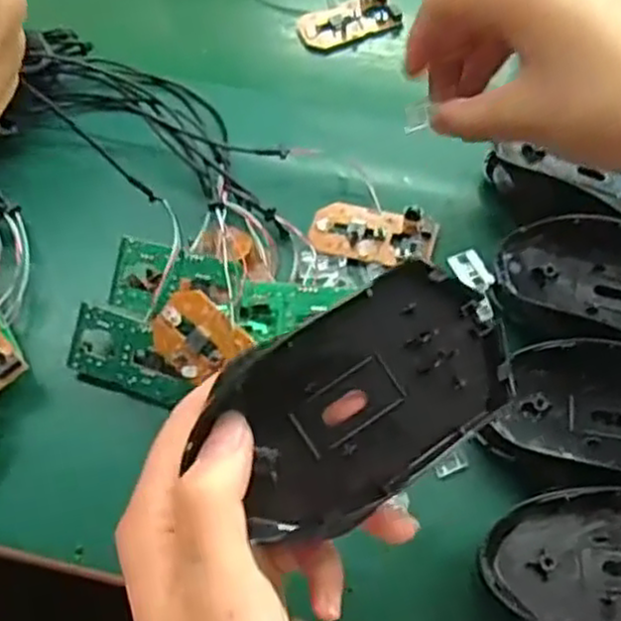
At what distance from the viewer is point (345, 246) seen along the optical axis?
409mm

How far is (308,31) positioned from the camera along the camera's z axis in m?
0.499

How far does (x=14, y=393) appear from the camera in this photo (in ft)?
1.253

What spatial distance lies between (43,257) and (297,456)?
0.252m

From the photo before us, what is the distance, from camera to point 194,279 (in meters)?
0.379

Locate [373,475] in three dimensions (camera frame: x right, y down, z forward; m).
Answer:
(0.021, 0.056, 0.251)

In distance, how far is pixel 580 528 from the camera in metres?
0.320

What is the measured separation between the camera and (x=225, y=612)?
0.212 m

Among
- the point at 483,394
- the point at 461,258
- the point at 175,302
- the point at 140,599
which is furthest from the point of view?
the point at 461,258

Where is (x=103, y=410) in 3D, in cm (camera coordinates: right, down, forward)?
(-11.2, 5.4, 40.3)

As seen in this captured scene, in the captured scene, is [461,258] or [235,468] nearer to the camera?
[235,468]

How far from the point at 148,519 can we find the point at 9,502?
0.550 ft

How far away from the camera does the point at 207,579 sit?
0.701 feet

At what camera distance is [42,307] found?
41.7 cm

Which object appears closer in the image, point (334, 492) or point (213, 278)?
point (334, 492)

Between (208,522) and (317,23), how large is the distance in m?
0.384

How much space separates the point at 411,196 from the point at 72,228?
201 mm

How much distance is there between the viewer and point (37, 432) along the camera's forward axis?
0.382 metres

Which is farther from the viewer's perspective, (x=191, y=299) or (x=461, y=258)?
(x=461, y=258)

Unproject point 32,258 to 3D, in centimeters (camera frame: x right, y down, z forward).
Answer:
(-15.9, -3.0, 42.8)

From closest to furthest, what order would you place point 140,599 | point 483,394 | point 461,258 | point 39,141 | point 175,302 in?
point 140,599, point 483,394, point 175,302, point 461,258, point 39,141

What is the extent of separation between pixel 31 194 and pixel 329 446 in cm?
28.4

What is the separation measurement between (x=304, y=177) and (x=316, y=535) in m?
0.252
